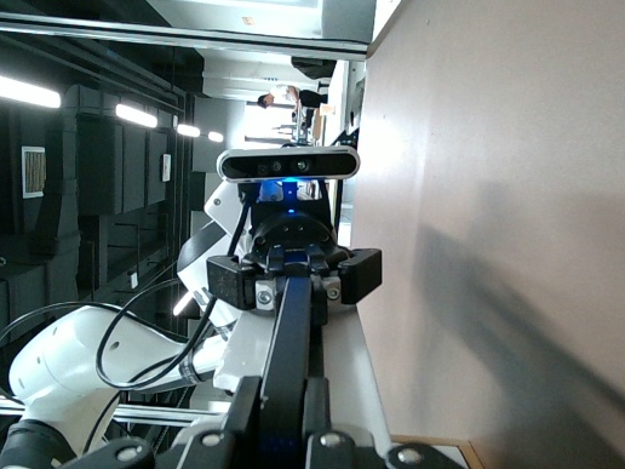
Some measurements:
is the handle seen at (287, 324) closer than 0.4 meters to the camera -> yes
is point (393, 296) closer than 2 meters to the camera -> yes
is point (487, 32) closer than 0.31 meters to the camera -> no
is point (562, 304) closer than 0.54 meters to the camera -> yes
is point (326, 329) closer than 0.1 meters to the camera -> no
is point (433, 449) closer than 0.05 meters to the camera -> no
